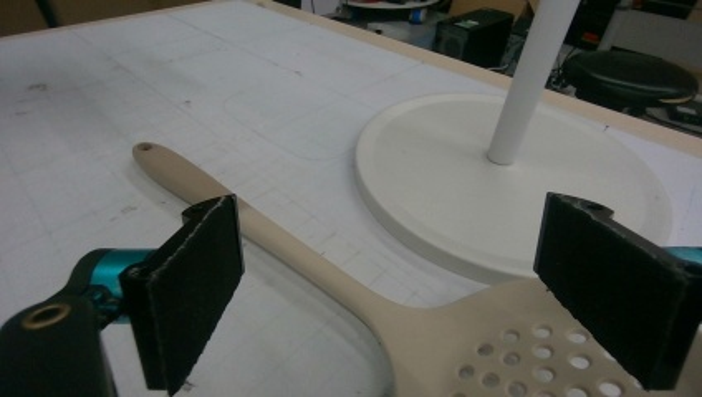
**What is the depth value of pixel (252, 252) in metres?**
0.199 meters

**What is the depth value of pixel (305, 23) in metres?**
0.523 meters

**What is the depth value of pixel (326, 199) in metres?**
0.234 meters

